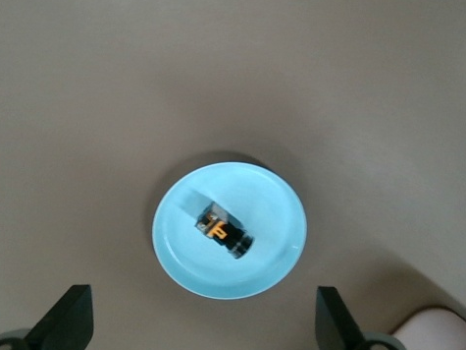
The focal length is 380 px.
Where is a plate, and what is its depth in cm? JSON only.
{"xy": [190, 267], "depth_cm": 49.0}
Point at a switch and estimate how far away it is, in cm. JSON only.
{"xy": [226, 230], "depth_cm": 43.9}
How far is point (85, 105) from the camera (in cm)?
42.3
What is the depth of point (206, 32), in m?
0.41
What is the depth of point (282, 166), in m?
0.46
